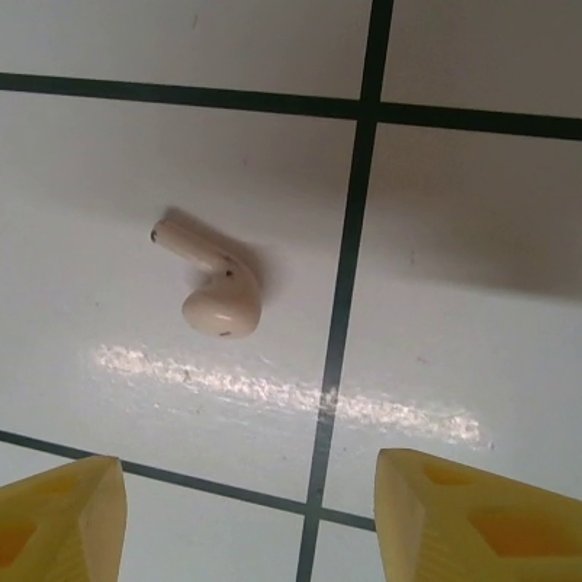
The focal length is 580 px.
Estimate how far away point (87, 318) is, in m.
0.147
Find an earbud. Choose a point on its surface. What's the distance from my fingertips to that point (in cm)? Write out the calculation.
Where the fingertips would meet: at (247, 483), depth ≈ 9.3 cm
Earbud: at (224, 308), depth ≈ 12.7 cm
Forward = object depth - fingertip depth = 12.7 - 9.3 = 3.4 cm
Right of the fingertips ≈ -0.4 cm
Down from the fingertips ≈ -2.6 cm
Distance = √(forward² + right² + down²) = √(3.4² + (-0.4)² + (-2.6)²) = 4.3 cm
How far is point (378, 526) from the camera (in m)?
0.091
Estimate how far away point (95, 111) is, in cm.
12.9
